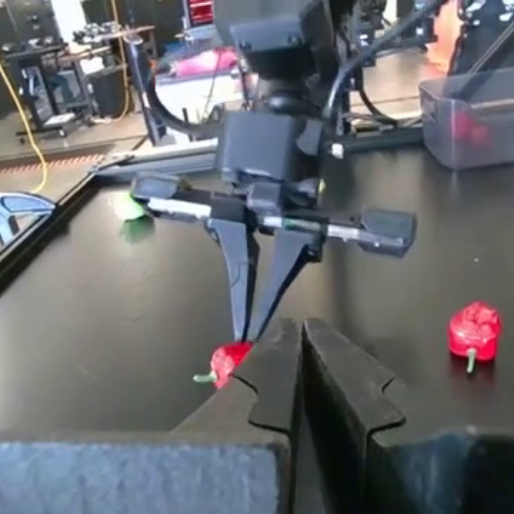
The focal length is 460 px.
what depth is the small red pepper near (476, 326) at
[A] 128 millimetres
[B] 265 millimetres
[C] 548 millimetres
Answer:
[B] 265 millimetres
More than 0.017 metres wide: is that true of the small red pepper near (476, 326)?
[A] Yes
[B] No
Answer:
[A] Yes
